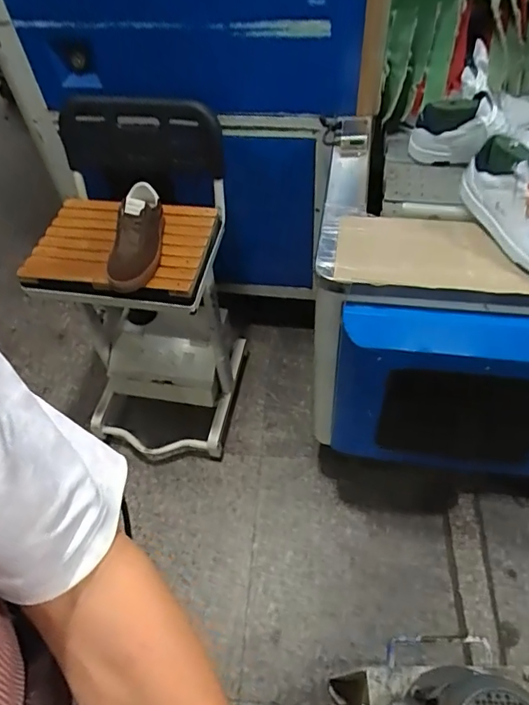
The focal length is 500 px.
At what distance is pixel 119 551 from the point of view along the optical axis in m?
0.332

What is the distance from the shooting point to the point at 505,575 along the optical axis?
48.57 inches

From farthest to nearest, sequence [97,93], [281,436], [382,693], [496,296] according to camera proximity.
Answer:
[281,436]
[97,93]
[382,693]
[496,296]

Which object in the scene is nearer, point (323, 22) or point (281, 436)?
point (323, 22)

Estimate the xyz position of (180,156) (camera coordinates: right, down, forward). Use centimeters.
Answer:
(-18.8, -43.8, 112.6)

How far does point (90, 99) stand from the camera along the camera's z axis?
3.790 feet

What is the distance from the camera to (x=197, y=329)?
141.0 centimetres

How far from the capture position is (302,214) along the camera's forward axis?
1.350m

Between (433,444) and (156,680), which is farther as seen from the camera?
(433,444)

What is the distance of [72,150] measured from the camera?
122.8 cm

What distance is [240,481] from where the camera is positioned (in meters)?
1.438

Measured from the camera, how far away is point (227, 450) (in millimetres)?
1475

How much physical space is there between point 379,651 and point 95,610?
105.0 cm

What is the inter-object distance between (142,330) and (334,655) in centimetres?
96.6

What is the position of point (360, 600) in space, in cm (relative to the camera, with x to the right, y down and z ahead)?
(22.9, 59.2, 120.1)

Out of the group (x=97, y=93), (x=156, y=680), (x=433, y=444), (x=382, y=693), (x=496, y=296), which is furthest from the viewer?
(x=97, y=93)

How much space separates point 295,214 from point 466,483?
2.905ft

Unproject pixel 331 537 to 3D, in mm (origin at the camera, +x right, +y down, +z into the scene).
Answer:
(178, 491, 1334)

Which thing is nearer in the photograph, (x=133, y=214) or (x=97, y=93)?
(x=133, y=214)

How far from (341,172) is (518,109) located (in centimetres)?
39.2

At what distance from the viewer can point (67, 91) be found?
1184 mm

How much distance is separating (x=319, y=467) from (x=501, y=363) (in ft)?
2.411

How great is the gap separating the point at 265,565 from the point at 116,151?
1.084m
